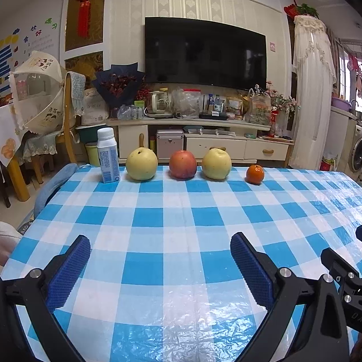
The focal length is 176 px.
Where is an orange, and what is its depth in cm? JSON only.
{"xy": [254, 174], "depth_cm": 41.1}
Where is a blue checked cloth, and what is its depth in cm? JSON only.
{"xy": [162, 216], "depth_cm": 32.4}
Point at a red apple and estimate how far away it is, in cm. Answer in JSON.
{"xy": [182, 165], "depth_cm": 42.2}
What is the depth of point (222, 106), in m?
1.437
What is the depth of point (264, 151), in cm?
143.1
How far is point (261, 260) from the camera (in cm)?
7.3
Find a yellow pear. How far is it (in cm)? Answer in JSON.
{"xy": [141, 164], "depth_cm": 41.5}
